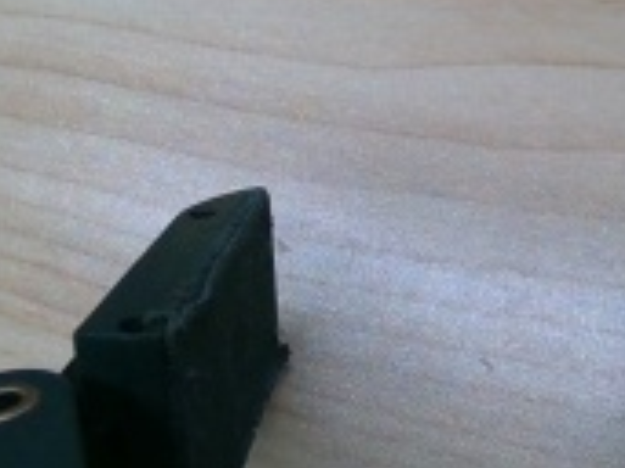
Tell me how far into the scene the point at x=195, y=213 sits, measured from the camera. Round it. roughly 9 cm
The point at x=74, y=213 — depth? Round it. roughly 12 cm
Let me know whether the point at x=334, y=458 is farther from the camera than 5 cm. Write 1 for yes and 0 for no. 1
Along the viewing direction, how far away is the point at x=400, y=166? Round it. roughly 12 cm
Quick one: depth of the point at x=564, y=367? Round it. roughly 10 cm
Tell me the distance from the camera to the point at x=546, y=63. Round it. roughly 13 cm
